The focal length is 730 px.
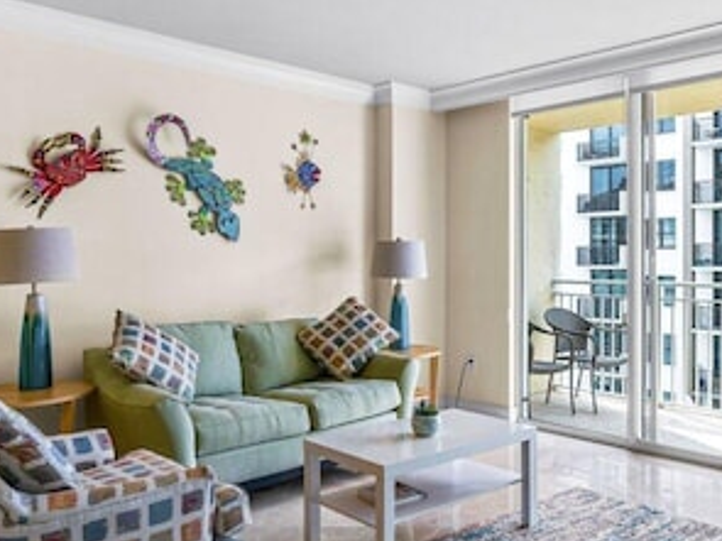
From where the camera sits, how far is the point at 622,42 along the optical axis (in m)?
4.24

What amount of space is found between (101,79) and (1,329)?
1.43 m

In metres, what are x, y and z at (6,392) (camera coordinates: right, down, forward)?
(-1.63, 0.57, 3.60)

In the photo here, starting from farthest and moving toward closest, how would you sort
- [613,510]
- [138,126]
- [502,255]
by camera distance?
[502,255] > [138,126] > [613,510]

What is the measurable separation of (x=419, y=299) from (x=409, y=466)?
116 inches

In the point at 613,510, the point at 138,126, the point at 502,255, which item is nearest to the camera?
the point at 613,510

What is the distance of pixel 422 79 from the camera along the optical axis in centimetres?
528

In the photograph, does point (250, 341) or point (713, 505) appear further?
point (250, 341)

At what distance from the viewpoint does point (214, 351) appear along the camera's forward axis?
4.26 meters

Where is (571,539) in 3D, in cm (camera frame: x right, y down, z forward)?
(91, 116, 307)

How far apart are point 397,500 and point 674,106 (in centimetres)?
324

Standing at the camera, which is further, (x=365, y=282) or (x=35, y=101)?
(x=365, y=282)

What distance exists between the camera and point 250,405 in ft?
12.4

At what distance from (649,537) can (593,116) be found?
317 cm

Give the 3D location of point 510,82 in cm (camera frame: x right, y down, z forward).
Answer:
(107, -133, 507)

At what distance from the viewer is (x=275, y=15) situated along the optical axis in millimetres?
3914

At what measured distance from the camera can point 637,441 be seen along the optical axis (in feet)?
14.8

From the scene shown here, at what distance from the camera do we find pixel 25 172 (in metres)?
3.95

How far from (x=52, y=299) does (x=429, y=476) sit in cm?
219

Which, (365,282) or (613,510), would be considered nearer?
(613,510)

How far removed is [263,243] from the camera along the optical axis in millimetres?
4888

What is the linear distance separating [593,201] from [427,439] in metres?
2.77

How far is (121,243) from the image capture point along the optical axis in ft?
14.0
